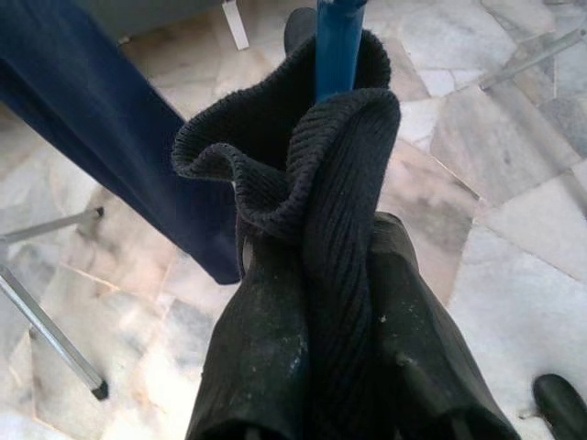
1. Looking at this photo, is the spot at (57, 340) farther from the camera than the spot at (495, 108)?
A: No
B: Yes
A: No
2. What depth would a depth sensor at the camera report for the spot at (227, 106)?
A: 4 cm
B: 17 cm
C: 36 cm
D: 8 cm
D: 8 cm
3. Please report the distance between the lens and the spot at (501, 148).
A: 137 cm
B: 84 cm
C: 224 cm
B: 84 cm
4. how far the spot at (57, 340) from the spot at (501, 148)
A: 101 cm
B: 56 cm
A: 101 cm
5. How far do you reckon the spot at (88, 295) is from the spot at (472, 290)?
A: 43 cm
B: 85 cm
B: 85 cm
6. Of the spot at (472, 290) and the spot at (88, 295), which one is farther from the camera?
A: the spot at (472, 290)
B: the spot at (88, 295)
B: the spot at (88, 295)
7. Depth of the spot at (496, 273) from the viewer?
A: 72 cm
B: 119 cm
A: 72 cm
